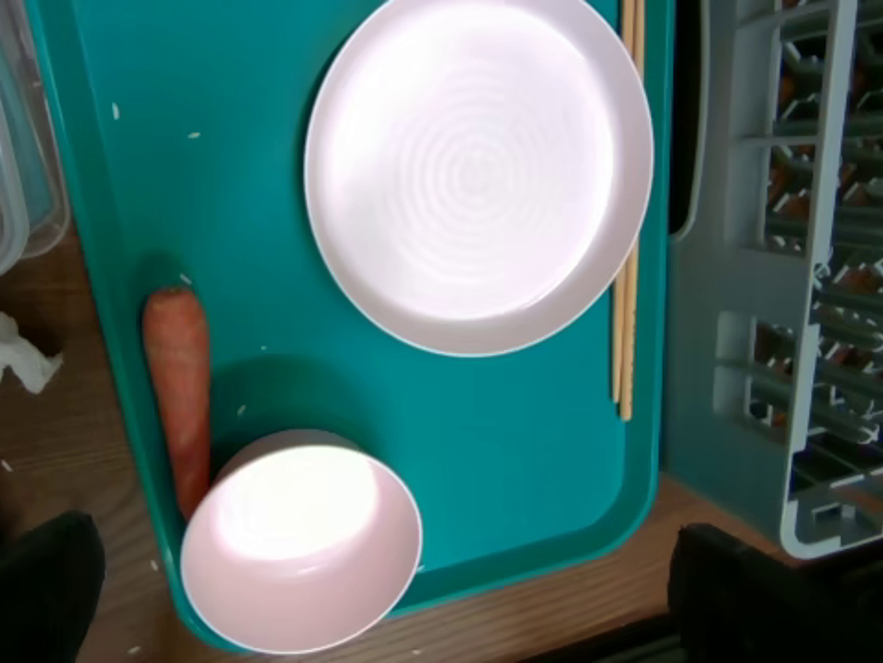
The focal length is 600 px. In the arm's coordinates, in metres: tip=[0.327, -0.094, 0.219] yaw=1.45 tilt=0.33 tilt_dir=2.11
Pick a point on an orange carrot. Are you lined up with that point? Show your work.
Orange carrot: at (172, 321)
Spot straight below the gripper: (271, 290)
Offset right in the image: about -0.046 m
Offset up in the image: about -0.008 m
Image right, in the arm's axes = (cos(yaw), sin(yaw)) = (cos(1.45), sin(1.45)) = (0.121, 0.993)
Image up, in the arm's axes = (-sin(yaw), cos(yaw)) = (-0.993, 0.121)
Move = offset right * image right + offset up * image up = -0.046 * (0.121, 0.993) + (-0.008) * (-0.993, 0.121) = (0.002, -0.047) m
New position = tip + move = (0.327, -0.094) + (0.002, -0.047) = (0.329, -0.141) m
Distance to move = sqrt(0.002^2 + (-0.047)^2) = 0.047 m
Lined up (within 0.02 m)? 0.047 >= 0.02, so no
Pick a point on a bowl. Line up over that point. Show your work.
Bowl: at (302, 544)
Spot straight below the gripper: (271, 290)
Offset right in the image: about 0.012 m
Offset up in the image: about -0.145 m
Image right, in the arm's axes = (cos(yaw), sin(yaw)) = (cos(1.45), sin(1.45)) = (0.121, 0.993)
Image up, in the arm's axes = (-sin(yaw), cos(yaw)) = (-0.993, 0.121)
Move = offset right * image right + offset up * image up = 0.012 * (0.121, 0.993) + (-0.145) * (-0.993, 0.121) = (0.145, -0.006) m
New position = tip + move = (0.327, -0.094) + (0.145, -0.006) = (0.472, -0.100) m
Distance to move = sqrt(0.145^2 + (-0.006)^2) = 0.145 m
Lined up already (within 0.02 m)? 0.145 >= 0.02, so no
